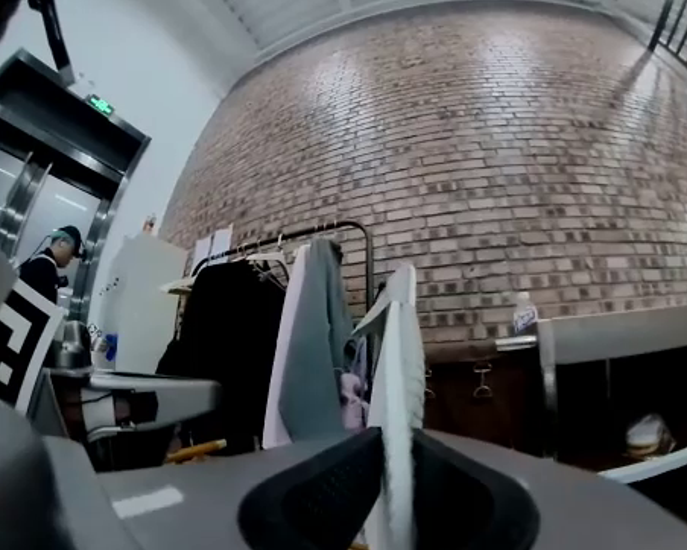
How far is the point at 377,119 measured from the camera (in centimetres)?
132.3

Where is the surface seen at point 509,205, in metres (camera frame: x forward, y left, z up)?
(0.792, -0.669, 0.316)

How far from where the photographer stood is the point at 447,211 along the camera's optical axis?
90.8 cm

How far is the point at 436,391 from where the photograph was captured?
349 millimetres

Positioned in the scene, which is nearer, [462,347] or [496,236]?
[462,347]

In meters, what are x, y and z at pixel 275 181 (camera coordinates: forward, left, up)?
(1.499, 0.447, 0.606)

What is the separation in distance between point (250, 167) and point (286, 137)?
35.2 cm

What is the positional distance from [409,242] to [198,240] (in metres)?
1.611

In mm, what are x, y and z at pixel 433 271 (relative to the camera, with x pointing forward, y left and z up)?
(849, -348, 21)

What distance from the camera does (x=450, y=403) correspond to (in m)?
0.333

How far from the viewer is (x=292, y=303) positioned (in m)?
0.539

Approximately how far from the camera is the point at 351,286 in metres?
0.992

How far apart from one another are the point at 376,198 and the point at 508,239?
0.626m

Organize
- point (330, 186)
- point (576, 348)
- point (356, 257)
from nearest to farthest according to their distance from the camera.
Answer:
point (576, 348) → point (356, 257) → point (330, 186)

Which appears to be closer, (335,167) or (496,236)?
(496,236)

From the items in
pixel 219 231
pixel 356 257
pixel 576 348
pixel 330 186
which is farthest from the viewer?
pixel 219 231

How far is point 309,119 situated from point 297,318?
5.648 feet

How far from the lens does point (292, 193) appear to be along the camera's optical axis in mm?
1374

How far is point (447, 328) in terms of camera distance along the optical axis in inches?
29.63

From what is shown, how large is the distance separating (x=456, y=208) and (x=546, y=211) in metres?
0.384

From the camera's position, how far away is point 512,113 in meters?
0.943

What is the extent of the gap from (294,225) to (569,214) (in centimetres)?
131.2

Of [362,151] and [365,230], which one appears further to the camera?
[362,151]
